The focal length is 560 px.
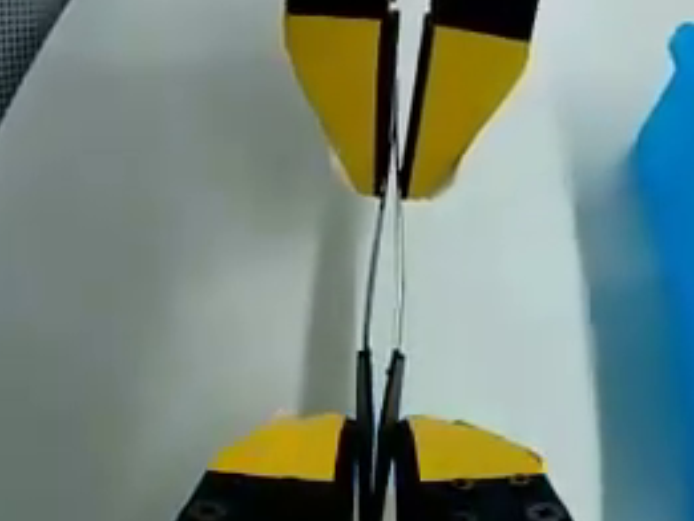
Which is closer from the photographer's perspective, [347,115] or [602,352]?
[347,115]

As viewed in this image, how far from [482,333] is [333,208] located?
0.189 ft

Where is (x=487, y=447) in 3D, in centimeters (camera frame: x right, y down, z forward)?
(2.5, 3.5, 9.7)

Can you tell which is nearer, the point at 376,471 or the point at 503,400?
the point at 376,471

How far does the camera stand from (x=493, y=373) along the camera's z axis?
147 millimetres

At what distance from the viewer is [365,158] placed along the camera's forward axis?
128mm

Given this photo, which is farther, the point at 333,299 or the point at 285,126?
the point at 285,126

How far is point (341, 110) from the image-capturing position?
120mm

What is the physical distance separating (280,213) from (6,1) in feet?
0.543

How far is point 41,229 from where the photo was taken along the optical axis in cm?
16.2

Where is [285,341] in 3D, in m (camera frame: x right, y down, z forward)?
(-0.016, 0.022, 0.150)

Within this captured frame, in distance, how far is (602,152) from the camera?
181 millimetres

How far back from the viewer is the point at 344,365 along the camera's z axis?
0.148 metres

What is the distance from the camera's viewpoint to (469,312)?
0.509 feet

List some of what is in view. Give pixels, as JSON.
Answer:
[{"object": "tweezers", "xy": [370, 293]}]

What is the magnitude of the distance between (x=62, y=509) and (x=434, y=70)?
14.4cm

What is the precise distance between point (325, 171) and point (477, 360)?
0.074 meters

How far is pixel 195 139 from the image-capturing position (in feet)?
0.587
